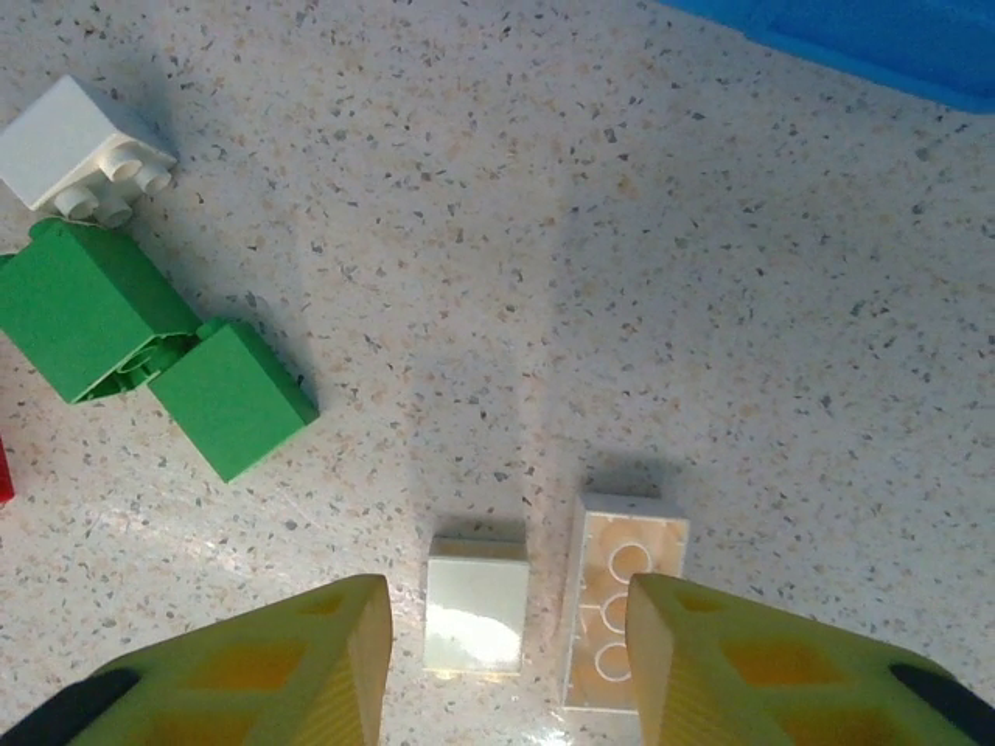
Is the small white lego at x=478, y=606's width under 0.63 inches?
no
